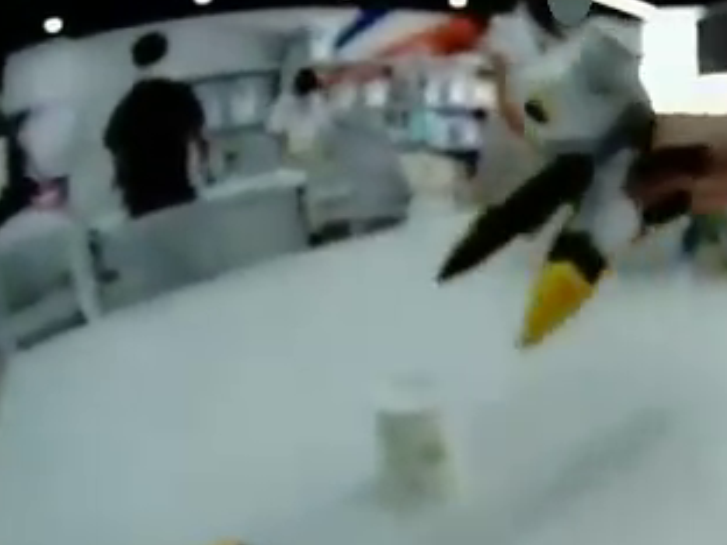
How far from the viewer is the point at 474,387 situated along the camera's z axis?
492 millimetres

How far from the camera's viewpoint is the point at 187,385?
0.605m

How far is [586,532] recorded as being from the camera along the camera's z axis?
27.9cm

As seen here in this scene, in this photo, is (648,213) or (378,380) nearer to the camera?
(648,213)

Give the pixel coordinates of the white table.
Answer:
(189, 443)

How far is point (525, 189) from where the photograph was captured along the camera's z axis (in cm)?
34.8

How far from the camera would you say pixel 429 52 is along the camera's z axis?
552.7 cm

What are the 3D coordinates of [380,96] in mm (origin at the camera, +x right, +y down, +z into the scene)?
(99, -1970, 5371)

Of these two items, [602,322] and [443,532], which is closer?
[443,532]

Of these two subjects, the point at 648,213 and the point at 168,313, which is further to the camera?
the point at 168,313

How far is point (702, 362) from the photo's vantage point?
45.2 centimetres

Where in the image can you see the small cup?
[413,441]

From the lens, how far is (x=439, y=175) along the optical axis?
3019mm

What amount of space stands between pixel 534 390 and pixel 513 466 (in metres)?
0.124

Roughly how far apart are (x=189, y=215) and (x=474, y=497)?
923mm

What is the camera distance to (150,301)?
1.015m

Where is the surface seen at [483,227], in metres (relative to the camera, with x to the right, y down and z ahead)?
(0.091, -0.035, 0.371)

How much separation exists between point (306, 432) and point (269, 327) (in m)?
0.302

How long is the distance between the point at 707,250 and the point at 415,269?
0.542m
